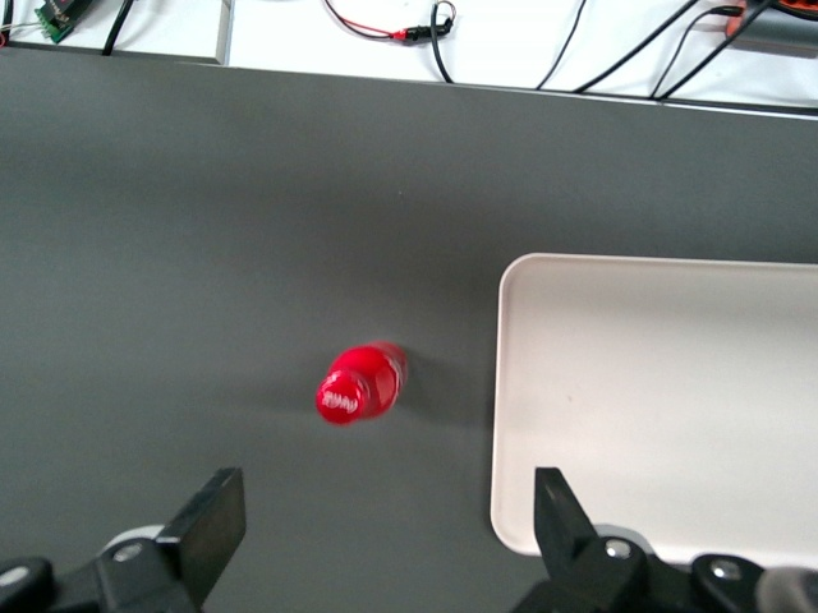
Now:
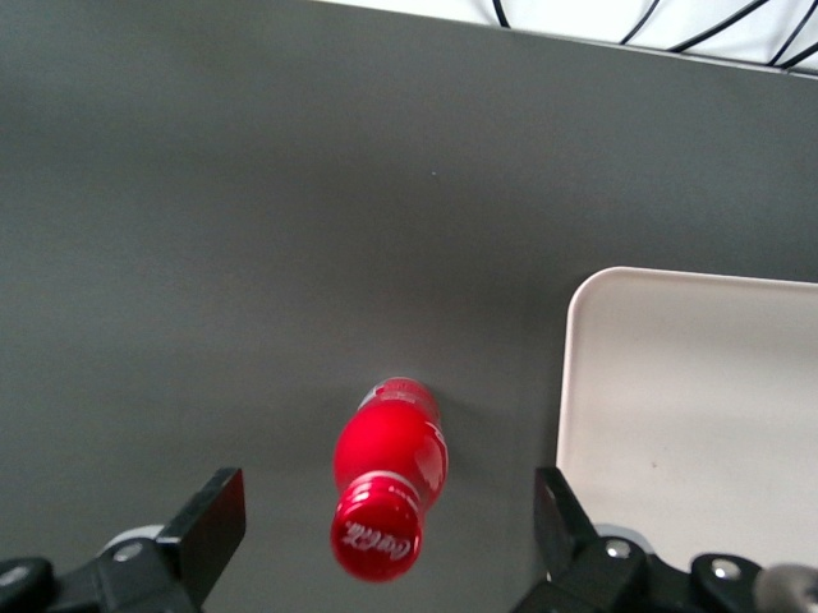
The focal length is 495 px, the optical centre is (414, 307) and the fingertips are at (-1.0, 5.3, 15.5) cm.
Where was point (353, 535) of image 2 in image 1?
[326, 398]
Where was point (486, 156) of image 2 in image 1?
[438, 178]
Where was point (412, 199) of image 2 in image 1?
[385, 213]
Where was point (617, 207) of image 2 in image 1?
[536, 210]
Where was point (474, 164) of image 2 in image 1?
[430, 184]
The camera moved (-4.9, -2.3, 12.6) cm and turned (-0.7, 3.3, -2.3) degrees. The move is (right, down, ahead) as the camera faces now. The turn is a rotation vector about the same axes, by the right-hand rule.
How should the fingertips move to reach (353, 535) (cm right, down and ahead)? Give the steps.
Match in image 1: (326, 398)
Lens distortion: small
With the camera's turn undone = (326, 398) rotated by (0.7, -3.3, 2.3) degrees = (293, 389)
Parallax in y = 389 − 535 = -146 px
Pixels from centre = 389 − 307 = 82 px
Depth = (focal length × move down − pixels from centre × move ahead) ÷ parallax = (495 × (-2.3) − 82 × 12.6) ÷ (-146) = (-1138.5 − 1033.2) ÷ (-146) = -2171.7 ÷ (-146) = 14.9 cm
Right of the camera ≈ -1.9 cm
Down from the camera ≈ 7.0 cm
Offset = (right, down, depth) − fingertips = (-1.9, 7.0, 14.9) − (-1.0, 5.3, 15.5) = (-0.9, 1.7, -0.6) cm
Between the fingers? maybe
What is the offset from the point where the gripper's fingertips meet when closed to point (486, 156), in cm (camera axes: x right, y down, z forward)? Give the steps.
Match in image 1: (438, 178)
Lens distortion: small
With the camera's turn undone = (438, 178) rotated by (0.7, -3.3, 2.3) degrees = (415, 172)
Parallax in x = 415 − 486 = -71 px
Pixels from centre = 415 − 414 = 1 px
Depth = (focal length × move right − pixels from centre × move ahead) ÷ parallax = (495 × (-4.9) − 1 × 12.6) ÷ (-71) = (-2425.5 − 12.6) ÷ (-71) = -2438.1 ÷ (-71) = 34.3 cm
Right of the camera = (x − centre x) × depth ÷ focal length = (486 − 414) × 34.3 ÷ 495 = 5.0 cm
Down from the camera = (y − centre y) × depth ÷ focal length = (156 − 307) × 34.3 ÷ 495 = -10.5 cm
Offset = (right, down, depth) − fingertips = (5.0, -10.5, 34.3) − (-1.0, 5.3, 15.5) = (6.0, -15.8, 18.8) cm
Between the fingers? no
